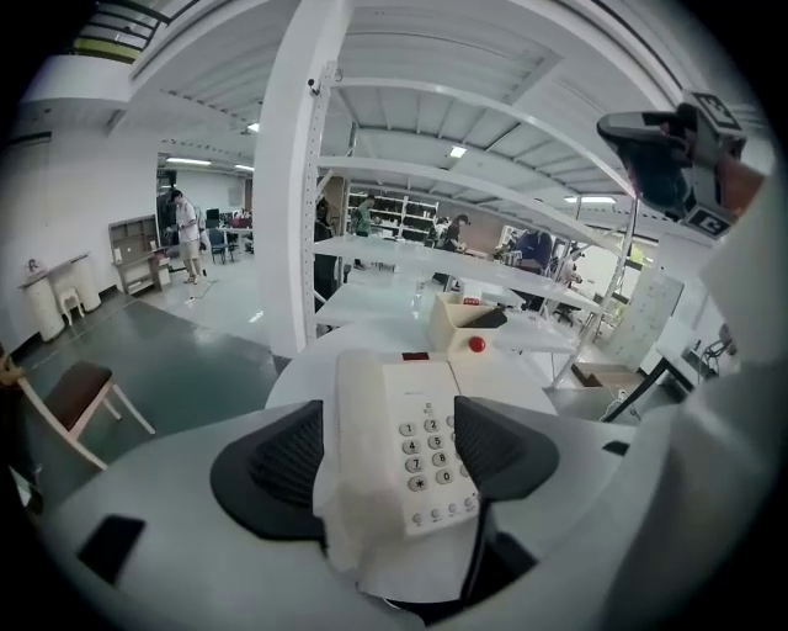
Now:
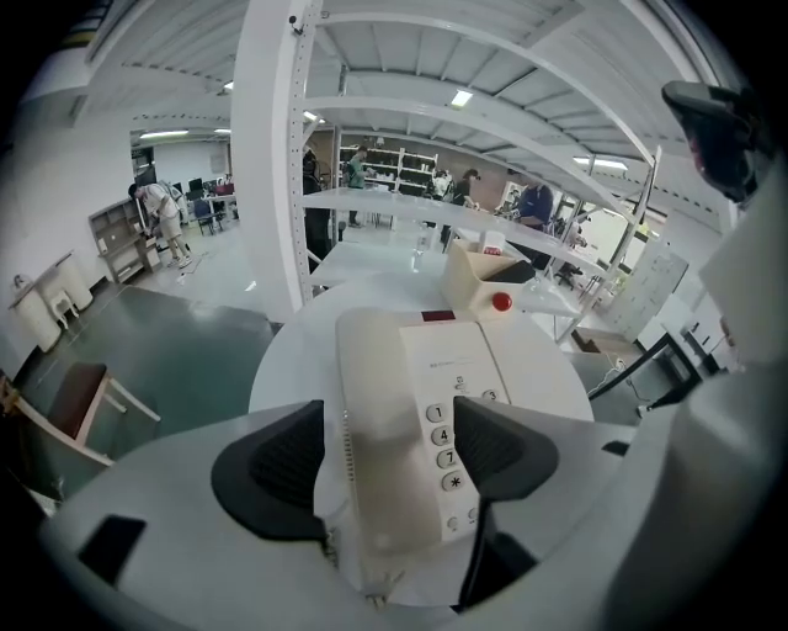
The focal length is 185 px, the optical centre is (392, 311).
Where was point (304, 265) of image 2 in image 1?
[310, 304]
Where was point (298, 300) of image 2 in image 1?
[302, 337]
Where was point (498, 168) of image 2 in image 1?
[491, 216]
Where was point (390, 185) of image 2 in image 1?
[394, 230]
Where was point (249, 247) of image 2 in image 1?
[261, 283]
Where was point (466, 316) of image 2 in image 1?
[439, 357]
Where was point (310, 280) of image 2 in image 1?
[315, 318]
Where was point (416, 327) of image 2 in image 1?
[396, 365]
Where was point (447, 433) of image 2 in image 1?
[414, 447]
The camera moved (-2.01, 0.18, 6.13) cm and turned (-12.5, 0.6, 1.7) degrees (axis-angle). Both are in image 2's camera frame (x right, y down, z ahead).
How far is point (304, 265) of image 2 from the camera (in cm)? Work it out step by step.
Same point in image 1: (310, 304)
Lens distortion: small
Without the rotation = (310, 304) rotated by (12.5, -0.6, -1.7) degrees = (304, 265)
Parallax in x = 304 - 304 = 0 px, too small to triangulate
Depth ≈ 98.0 cm
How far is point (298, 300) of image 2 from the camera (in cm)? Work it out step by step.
Same point in image 1: (302, 337)
Lens distortion: small
Without the rotation = (302, 337) rotated by (12.5, -0.6, -1.7) degrees = (301, 299)
Parallax in x = 301 - 298 = 3 px, too small to triangulate
Depth ≈ 105.7 cm
